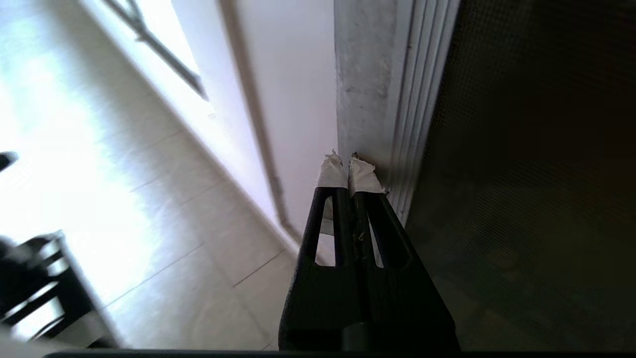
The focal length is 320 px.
From where this photo was taken, how far away is the spot at pixel (177, 281)? Reply in plain English.
Answer: Somewhere near 148 centimeters.
Give me the range from the camera to the spot at pixel (204, 250). Reply in plain English.
Answer: Around 156 centimeters.
Determine whether the spot at pixel (169, 315) is located at a distance greater than 260 centimeters from the camera. Reply YES or NO.
Answer: NO.
Is the spot at pixel (261, 240) nearer the camera than the spot at pixel (146, 121) is? Reply YES or NO.
Answer: YES.
distance camera the spot at pixel (139, 289)
Reply in plain English.
Answer: About 148 centimeters.
Would the spot at pixel (228, 305) be more than 240 centimeters from the camera in this shot? Reply YES or NO.
Answer: NO.
